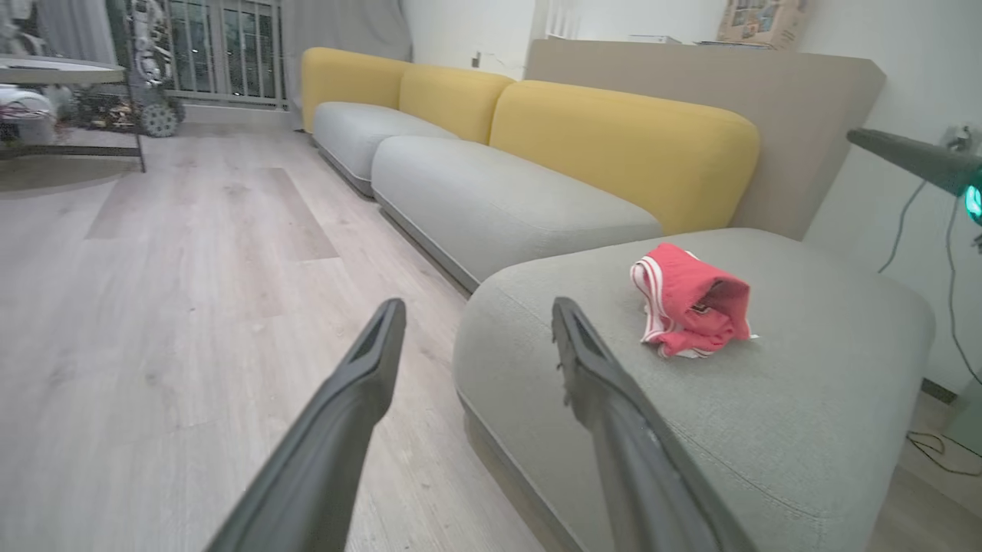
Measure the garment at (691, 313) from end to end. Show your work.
Physical size ≈ 13.7 cm
Endpoints: (689, 252), (694, 357)
Size in pixels = sqrt((694 - 689)^2 + (357 - 252)^2) = 105 px
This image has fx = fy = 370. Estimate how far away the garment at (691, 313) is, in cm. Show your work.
Depth = focal length * physical size / size in pixels = 370 * 13.7 / 105 = 48.3 cm
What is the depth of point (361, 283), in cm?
119.0
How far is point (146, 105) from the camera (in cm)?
232.1
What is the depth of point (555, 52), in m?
1.969
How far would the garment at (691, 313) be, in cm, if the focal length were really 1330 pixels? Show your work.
Depth = focal length * physical size / size in pixels = 1330 * 13.7 / 105 = 173.5 cm
